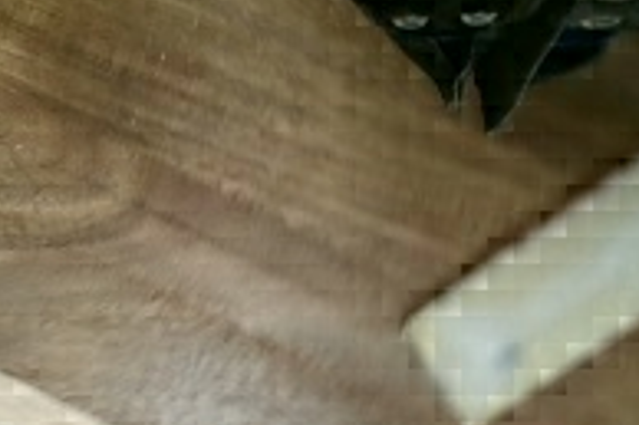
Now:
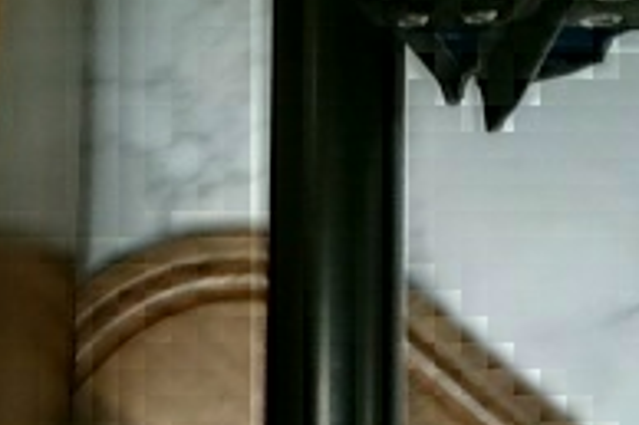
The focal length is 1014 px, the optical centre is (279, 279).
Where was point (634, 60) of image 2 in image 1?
out of view
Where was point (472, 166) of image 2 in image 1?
out of view
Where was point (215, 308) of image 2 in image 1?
out of view
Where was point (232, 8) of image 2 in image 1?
out of view
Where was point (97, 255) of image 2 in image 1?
out of view
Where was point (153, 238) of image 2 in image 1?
out of view
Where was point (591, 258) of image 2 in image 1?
out of view
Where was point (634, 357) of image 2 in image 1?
out of view
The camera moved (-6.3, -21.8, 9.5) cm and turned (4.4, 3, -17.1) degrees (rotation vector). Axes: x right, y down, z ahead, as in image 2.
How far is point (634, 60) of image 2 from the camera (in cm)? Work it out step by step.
Same point in image 1: out of view, so can't triangulate
Depth by eye ≈ 23.5 cm
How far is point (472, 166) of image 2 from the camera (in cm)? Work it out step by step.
Same point in image 1: out of view, so can't triangulate
Depth by eye ≈ 23.0 cm
